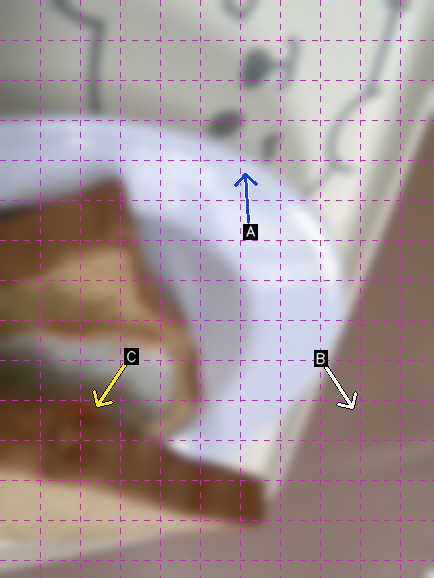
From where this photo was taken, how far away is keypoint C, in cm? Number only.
22.2
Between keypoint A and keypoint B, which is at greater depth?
keypoint B
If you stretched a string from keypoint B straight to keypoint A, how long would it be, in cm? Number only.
24.7
